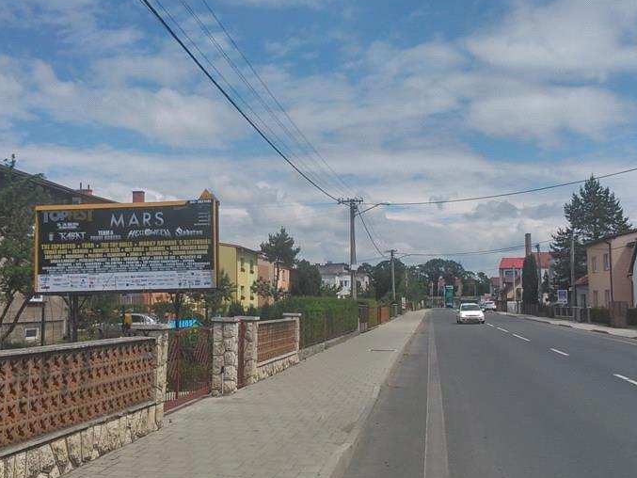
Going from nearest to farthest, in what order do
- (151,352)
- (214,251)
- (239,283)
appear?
1. (151,352)
2. (214,251)
3. (239,283)

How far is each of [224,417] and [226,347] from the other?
2253 millimetres

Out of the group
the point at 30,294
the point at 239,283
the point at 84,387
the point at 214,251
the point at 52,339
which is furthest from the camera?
the point at 239,283

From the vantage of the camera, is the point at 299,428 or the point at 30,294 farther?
the point at 30,294

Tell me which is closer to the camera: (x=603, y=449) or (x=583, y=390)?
(x=603, y=449)

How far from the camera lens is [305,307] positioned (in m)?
20.7

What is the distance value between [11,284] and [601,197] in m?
73.6

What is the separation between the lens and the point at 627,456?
7770 millimetres

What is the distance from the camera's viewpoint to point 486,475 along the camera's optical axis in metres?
7.12

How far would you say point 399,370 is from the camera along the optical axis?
17.9 metres

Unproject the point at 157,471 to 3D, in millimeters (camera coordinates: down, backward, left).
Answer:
(2192, -6664, 1516)

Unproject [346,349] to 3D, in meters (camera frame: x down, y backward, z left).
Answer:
(3.52, -22.76, -0.89)

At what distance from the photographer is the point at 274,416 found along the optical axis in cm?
991

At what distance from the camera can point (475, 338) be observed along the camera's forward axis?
30985 mm

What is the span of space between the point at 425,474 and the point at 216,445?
231cm

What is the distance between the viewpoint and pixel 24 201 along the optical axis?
18.4 meters

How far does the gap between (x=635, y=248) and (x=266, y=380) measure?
127 feet

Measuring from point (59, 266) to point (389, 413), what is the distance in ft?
25.4

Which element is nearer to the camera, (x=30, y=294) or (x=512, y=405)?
(x=512, y=405)

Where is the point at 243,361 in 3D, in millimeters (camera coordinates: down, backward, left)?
(2205, -12777, 1355)

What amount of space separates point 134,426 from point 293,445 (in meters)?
1.83

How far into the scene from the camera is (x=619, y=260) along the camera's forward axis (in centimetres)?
5206

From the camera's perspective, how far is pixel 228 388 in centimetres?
1189
